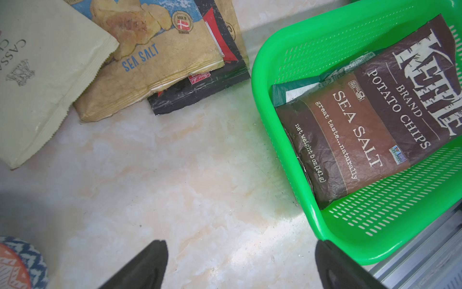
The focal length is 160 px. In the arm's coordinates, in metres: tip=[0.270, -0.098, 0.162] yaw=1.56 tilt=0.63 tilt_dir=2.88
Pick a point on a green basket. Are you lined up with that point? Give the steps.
Green basket: at (376, 219)
Where the gripper would land if it went straight down: (218, 203)
Gap right in the picture: about 0.199 m
Gap up in the picture: about -0.014 m
Picture right, in the arm's axes = (cos(yaw), sin(yaw)) = (cos(1.56), sin(1.56)) = (0.011, 1.000)
Picture up, in the arm's axes = (-sin(yaw), cos(yaw)) = (-1.000, 0.011)
Move = gap right * picture right + gap up * picture up = 0.199 * (0.011, 1.000) + (-0.014) * (-1.000, 0.011) = (0.016, 0.199) m
New position = tip + move = (0.270, -0.098) + (0.016, 0.199) = (0.286, 0.101) m
Distance to move = sqrt(0.016^2 + 0.199^2) = 0.200 m
Lined up (within 0.02 m)? 0.200 >= 0.02, so no
